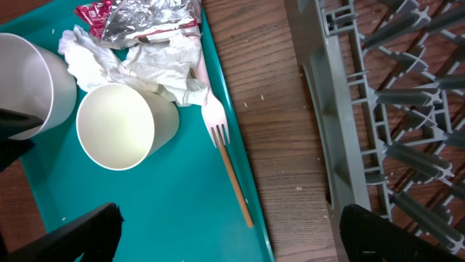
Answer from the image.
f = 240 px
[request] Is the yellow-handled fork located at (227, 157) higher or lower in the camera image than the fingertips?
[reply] higher
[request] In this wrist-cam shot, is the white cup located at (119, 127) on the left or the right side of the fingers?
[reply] left
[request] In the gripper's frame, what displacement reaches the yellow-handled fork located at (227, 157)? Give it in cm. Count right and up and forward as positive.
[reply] (-0.5, -7.1, 16.3)
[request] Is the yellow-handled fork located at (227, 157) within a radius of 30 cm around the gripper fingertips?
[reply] yes
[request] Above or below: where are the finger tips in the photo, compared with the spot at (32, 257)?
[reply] above
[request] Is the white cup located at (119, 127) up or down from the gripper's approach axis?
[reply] down
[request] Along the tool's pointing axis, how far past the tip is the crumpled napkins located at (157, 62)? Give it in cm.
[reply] 18.2
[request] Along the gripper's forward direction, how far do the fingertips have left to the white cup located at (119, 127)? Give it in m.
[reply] 0.155
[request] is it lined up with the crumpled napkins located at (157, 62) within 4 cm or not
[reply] no
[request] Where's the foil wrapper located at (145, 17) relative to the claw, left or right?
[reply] left
